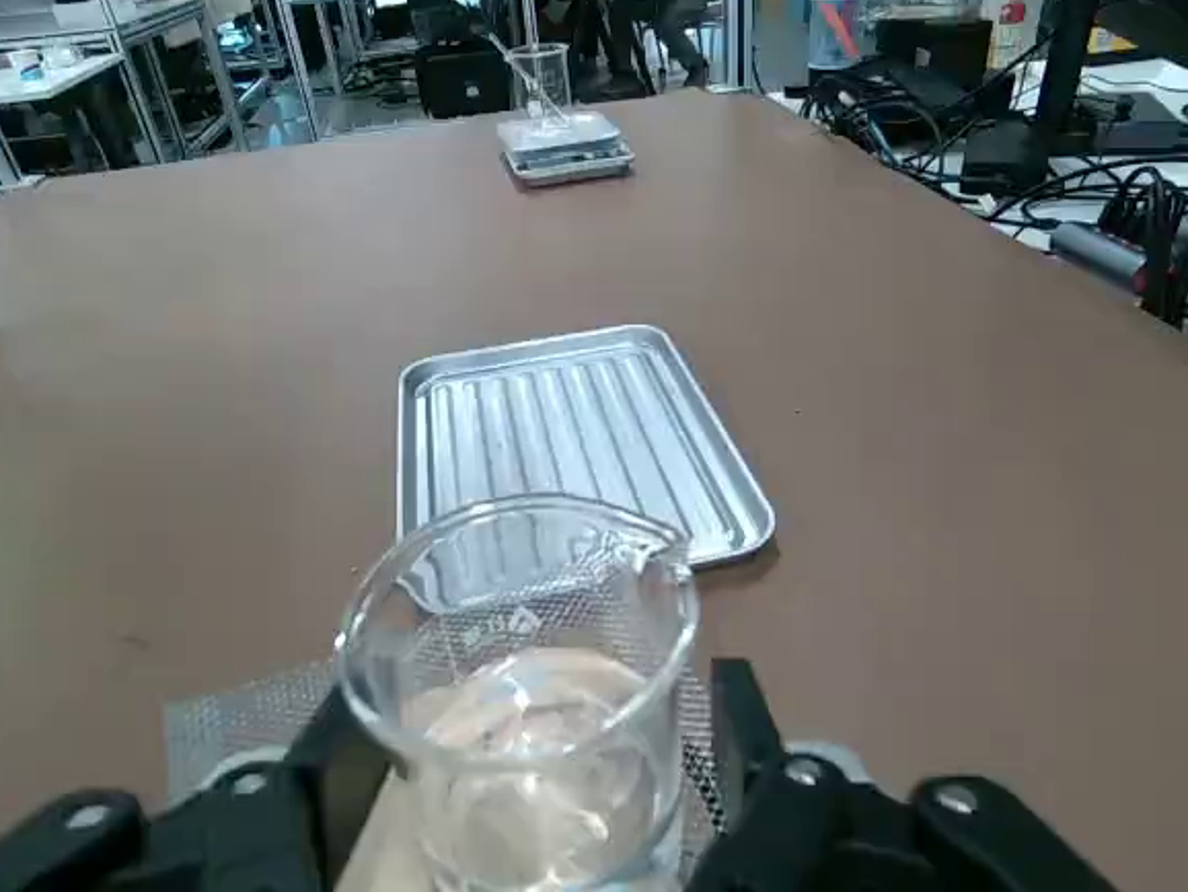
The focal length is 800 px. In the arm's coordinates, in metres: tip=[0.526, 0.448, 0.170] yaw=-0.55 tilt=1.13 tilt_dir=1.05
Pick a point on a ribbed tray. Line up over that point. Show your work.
Ribbed tray: at (599, 414)
Where the gripper would land: (555, 681)
Offset right in the picture ~ -0.004 m
Offset up in the picture ~ 0.337 m
Picture right, in the arm's axes = (cos(yaw), sin(yaw)) = (cos(-0.55), sin(-0.55)) = (0.853, -0.523)
Picture up, in the arm's axes = (-sin(yaw), cos(yaw)) = (0.523, 0.853)
Move = offset right * picture right + offset up * picture up = -0.004 * (0.853, -0.523) + 0.337 * (0.523, 0.853) = (0.173, 0.290) m
Goal = tip + move = (0.526, 0.448) + (0.173, 0.290) = (0.699, 0.738) m
Length of the move = sqrt(0.173**2 + 0.290**2) = 0.338 m
Lined up before moving (within 0.02 m)? 0.338 >= 0.02, so no
